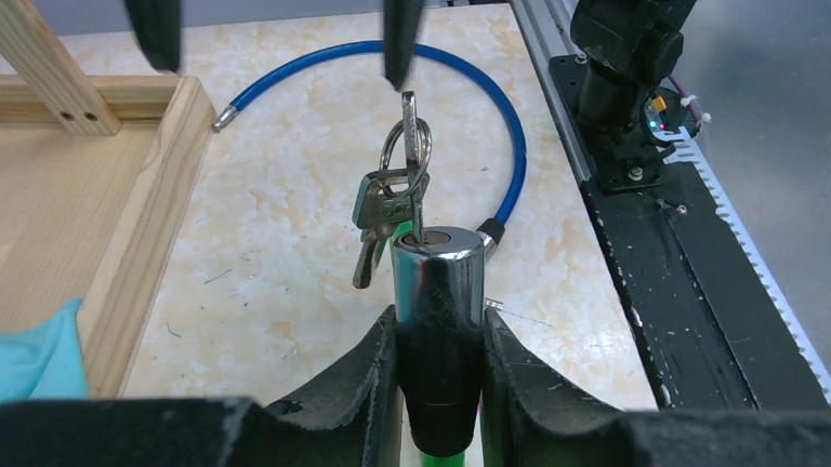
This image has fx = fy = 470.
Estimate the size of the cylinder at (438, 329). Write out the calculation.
True span ~ 5.9 cm
Edge pixels: (438, 227), (438, 456)
Apparent span = 456 - 227 = 229 px
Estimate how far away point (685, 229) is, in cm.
41.5
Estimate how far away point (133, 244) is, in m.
0.356
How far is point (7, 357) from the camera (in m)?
0.312
